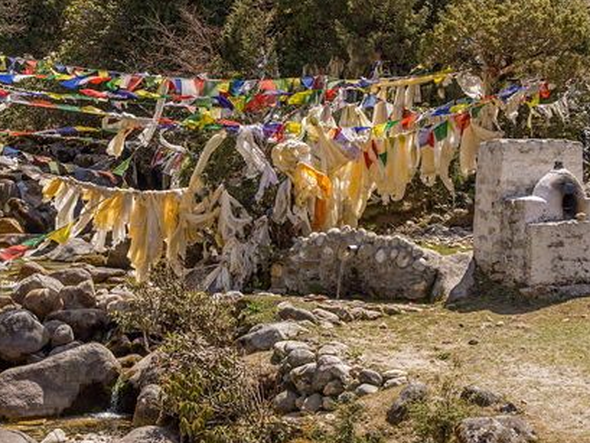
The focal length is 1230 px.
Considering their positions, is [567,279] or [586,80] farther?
[586,80]

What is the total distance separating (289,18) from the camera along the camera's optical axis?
22.1 metres

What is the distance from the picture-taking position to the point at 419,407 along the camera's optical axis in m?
9.49

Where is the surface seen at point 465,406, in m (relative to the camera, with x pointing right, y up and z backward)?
(1.33, -1.44, -9.72)

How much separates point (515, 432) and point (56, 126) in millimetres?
16937

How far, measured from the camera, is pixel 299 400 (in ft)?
36.2

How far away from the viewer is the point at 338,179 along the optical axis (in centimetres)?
1516

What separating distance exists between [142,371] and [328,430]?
292cm

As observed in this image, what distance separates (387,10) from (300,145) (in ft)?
20.6

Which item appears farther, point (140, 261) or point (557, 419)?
point (140, 261)

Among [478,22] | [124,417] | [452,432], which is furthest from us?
[478,22]

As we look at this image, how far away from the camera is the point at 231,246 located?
1495cm

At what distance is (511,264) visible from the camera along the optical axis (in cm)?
1349

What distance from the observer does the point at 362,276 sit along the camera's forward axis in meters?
14.4

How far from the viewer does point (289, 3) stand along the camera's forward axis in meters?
21.7

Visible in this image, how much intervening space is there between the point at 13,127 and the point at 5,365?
10362mm

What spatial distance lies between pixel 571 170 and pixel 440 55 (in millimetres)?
5230

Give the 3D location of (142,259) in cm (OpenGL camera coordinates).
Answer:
(-176, -43, -1420)

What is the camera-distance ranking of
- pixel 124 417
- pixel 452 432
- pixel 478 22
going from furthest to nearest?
pixel 478 22, pixel 124 417, pixel 452 432

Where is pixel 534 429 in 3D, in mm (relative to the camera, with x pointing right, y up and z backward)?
(1771, -1532, -9240)

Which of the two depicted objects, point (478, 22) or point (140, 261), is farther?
point (478, 22)

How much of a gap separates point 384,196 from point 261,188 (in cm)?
181

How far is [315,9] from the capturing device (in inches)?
832
